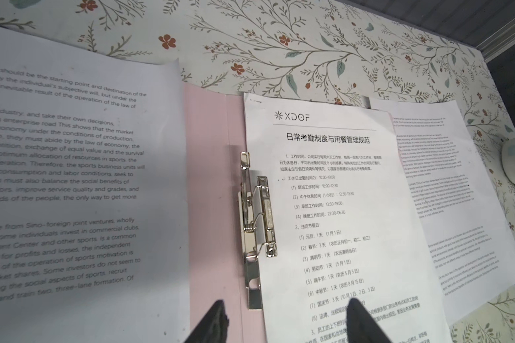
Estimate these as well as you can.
Reading the picture upward from its lower edge, which comes last, the pale pink folder located at [216, 124] or the silver metal clip located at [251, 251]? -> the pale pink folder
If the gripper moved a little to the right in this view, would it get closer to the pale pink folder located at [216, 124]? -> no
